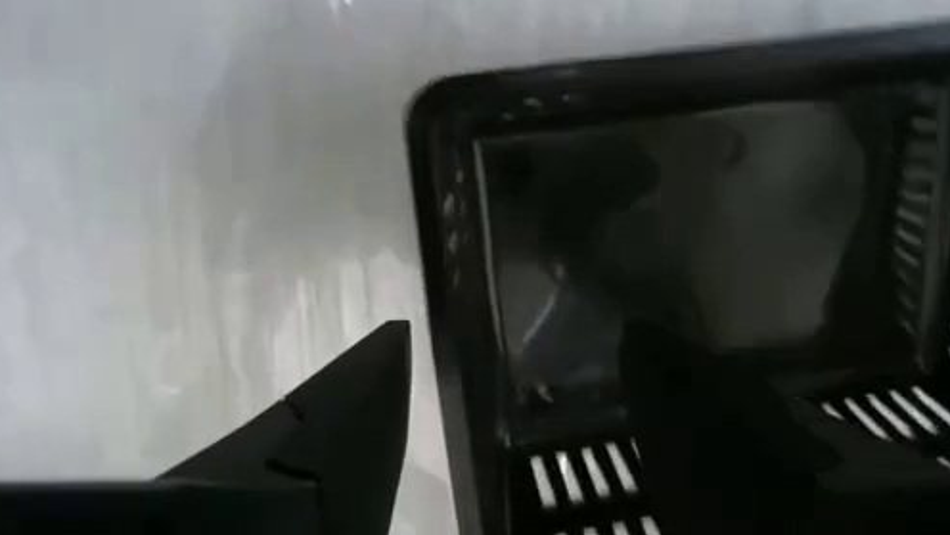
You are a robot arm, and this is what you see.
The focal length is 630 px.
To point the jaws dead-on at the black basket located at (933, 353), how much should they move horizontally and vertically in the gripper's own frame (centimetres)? right: 12.4 centimetres; down: 3.6 centimetres
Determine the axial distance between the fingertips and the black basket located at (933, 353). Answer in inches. 2.5 inches
